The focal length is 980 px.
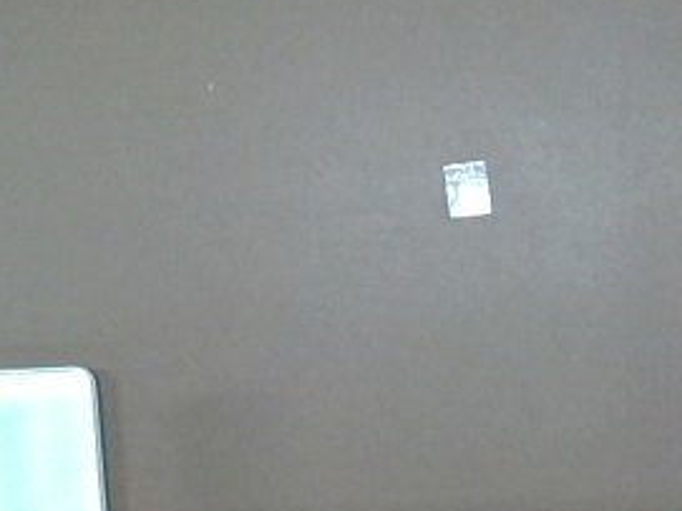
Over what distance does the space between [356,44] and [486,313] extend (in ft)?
0.560

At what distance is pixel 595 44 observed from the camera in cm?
55.7

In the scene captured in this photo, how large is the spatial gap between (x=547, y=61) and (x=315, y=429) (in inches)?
9.82

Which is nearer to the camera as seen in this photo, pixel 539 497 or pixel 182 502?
pixel 539 497

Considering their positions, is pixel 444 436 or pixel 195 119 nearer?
pixel 444 436

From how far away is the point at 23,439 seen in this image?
60.2cm

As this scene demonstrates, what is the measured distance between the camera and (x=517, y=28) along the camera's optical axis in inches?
22.30

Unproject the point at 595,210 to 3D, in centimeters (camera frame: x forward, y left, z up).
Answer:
(55.1, -14.5, 2.6)

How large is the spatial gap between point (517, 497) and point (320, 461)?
0.117 m

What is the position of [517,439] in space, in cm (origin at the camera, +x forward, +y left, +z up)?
(55.1, -10.2, -10.6)

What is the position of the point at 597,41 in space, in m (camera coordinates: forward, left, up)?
(0.557, -0.145, 0.120)

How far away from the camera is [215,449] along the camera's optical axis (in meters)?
0.586

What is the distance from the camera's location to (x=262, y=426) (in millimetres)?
581

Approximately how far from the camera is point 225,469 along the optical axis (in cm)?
58.4

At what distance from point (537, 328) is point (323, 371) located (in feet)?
0.418

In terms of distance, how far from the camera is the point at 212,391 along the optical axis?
58.8 centimetres

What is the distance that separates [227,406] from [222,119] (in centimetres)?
16.7

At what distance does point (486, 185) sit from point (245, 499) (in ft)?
0.764

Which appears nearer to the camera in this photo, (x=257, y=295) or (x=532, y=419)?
(x=532, y=419)

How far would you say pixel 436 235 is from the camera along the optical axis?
56.8 centimetres

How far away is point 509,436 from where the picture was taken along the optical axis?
0.552 meters
